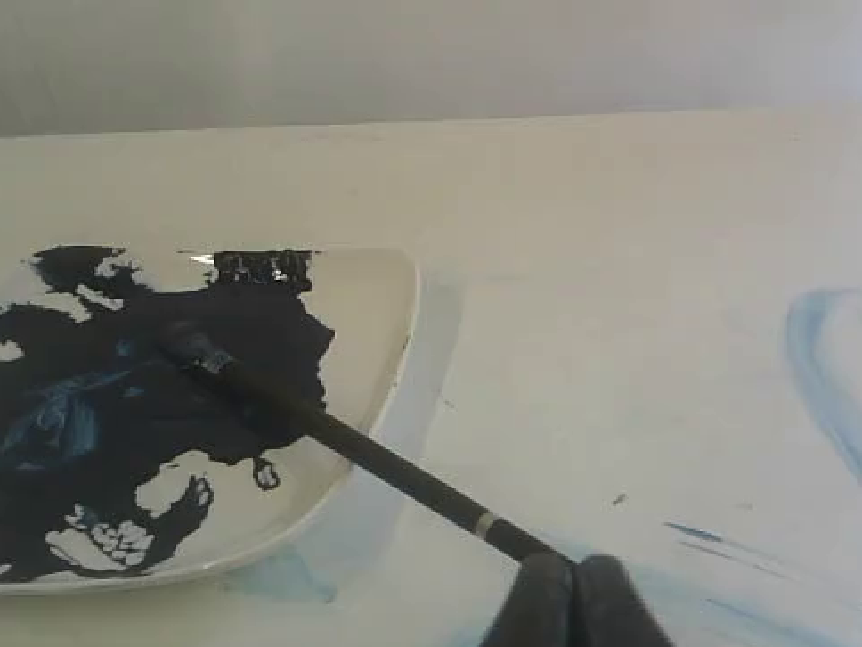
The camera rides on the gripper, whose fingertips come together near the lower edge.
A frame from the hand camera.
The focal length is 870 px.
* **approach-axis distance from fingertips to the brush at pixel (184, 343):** 0.330 meters
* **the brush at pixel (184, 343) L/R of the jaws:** left
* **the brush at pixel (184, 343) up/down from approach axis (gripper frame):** down by 0.061 meters
